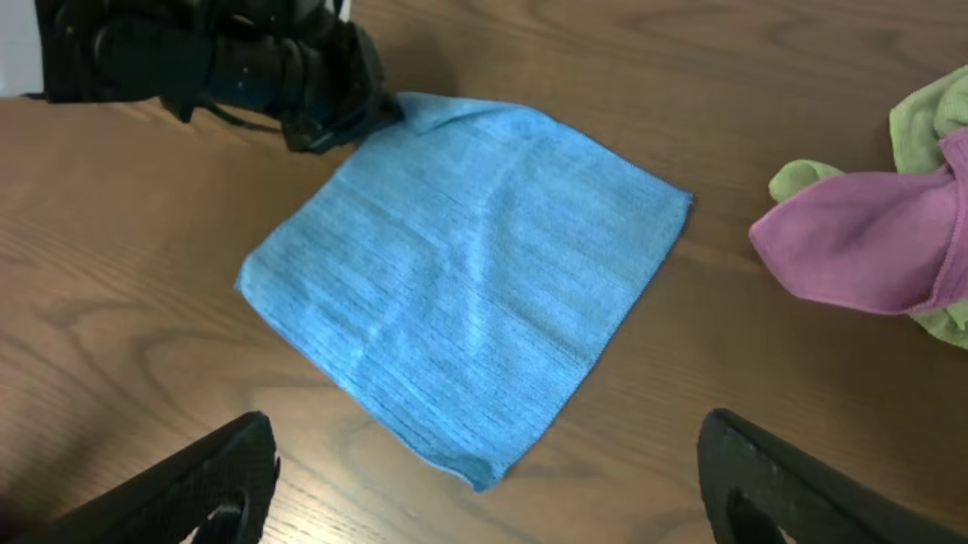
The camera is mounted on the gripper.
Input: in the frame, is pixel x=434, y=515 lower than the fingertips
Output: Yes.
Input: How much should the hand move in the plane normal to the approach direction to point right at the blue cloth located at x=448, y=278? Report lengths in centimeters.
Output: Shift 2.8 cm left and 10.9 cm down.
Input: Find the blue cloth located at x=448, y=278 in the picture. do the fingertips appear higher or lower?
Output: In the picture, the fingertips appear lower than the blue cloth located at x=448, y=278.
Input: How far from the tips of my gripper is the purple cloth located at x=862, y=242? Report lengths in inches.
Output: It's 14.8 in.
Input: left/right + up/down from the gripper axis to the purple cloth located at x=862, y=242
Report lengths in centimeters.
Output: You'd move 27.1 cm right and 5.5 cm down.
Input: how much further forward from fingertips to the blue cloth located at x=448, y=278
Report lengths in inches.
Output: Close to 12.0 in.
